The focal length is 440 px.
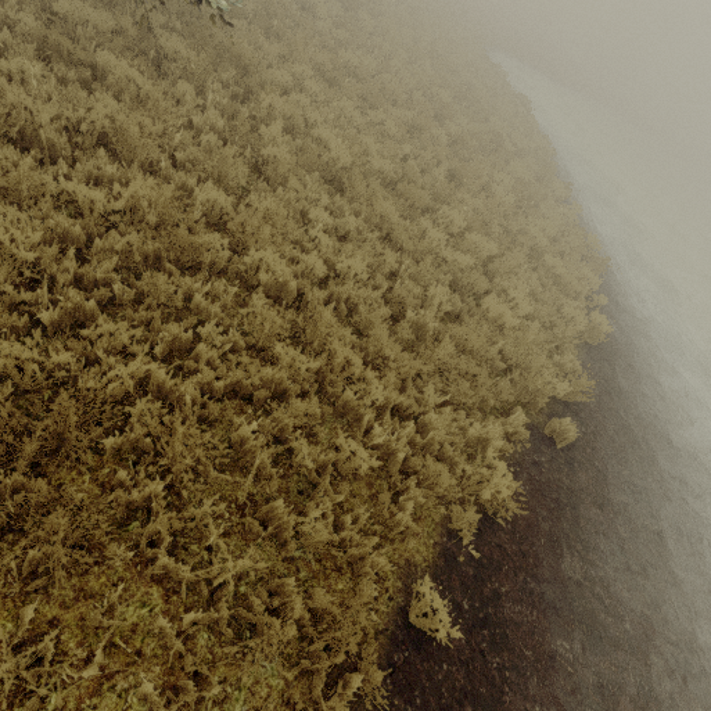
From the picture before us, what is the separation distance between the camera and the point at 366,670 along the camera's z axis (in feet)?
12.2

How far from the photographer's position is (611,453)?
7879 mm

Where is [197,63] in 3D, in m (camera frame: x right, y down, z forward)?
(-2.66, -4.94, 7.54)

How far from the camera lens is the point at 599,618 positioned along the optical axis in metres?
5.51

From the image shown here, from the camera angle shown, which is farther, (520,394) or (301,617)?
(520,394)

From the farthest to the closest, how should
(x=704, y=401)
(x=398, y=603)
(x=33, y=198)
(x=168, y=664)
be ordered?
(x=704, y=401)
(x=33, y=198)
(x=398, y=603)
(x=168, y=664)

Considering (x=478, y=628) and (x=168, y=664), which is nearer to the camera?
(x=168, y=664)

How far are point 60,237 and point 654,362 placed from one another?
13.1 m

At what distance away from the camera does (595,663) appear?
5096 millimetres

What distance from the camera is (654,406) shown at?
392 inches

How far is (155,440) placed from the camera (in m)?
3.83

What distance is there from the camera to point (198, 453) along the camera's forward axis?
3.92 meters

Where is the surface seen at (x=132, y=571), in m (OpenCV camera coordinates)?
(-1.72, 1.67, 3.47)

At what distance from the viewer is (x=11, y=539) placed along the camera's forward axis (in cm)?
324

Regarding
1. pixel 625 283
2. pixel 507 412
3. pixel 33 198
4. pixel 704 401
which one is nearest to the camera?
pixel 33 198

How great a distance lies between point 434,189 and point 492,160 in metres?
4.88

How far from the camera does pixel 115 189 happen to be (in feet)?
16.3

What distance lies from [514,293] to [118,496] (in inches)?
304

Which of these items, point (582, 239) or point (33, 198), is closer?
point (33, 198)

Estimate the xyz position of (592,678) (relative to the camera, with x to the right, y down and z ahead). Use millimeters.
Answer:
(2681, 3646, 4958)

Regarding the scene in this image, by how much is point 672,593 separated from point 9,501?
8269 mm

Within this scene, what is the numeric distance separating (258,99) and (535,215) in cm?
746
